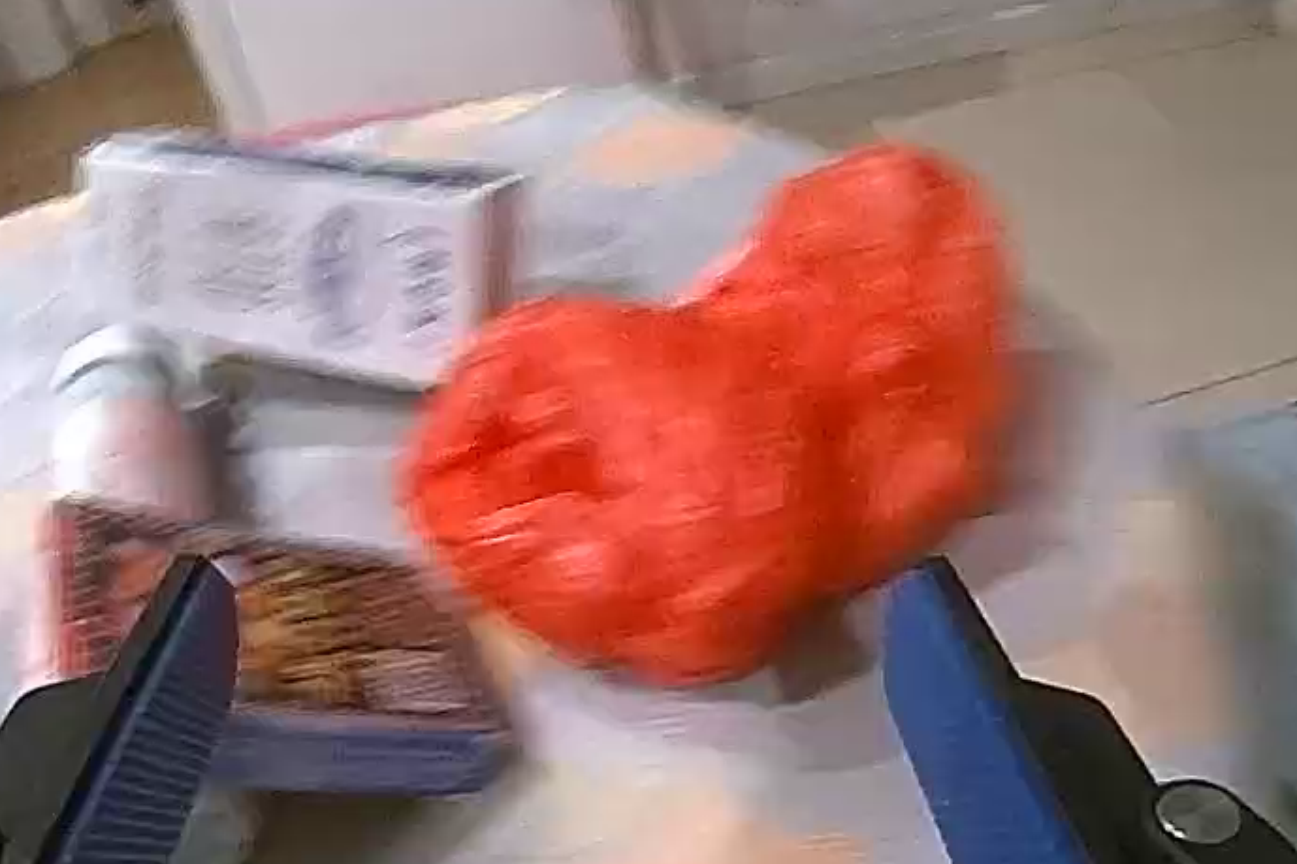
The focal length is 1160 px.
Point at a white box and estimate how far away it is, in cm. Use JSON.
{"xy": [302, 243], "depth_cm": 30.4}
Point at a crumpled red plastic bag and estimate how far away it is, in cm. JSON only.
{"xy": [725, 422], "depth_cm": 22.2}
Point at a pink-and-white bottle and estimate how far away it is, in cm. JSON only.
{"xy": [142, 422], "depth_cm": 28.9}
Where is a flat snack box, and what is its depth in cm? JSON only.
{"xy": [273, 648], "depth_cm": 21.3}
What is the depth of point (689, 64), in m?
1.936
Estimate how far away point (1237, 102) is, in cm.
163.5
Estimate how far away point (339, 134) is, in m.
0.478
